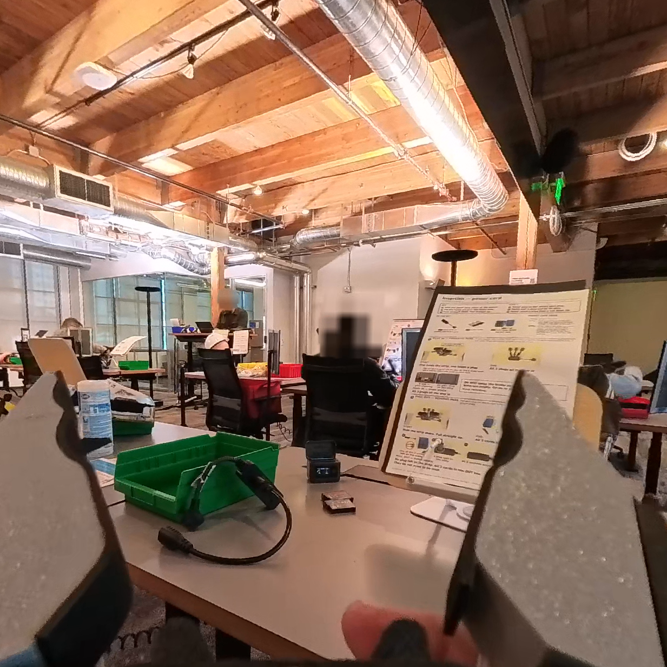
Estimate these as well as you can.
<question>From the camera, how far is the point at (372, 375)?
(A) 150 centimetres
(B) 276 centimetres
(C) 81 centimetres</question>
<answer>B</answer>
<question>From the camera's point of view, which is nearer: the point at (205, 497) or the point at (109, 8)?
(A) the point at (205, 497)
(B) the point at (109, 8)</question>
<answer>A</answer>
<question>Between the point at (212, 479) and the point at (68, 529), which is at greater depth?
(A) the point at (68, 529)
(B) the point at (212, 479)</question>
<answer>B</answer>
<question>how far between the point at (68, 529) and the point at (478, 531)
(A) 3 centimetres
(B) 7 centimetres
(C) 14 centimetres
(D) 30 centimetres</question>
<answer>B</answer>
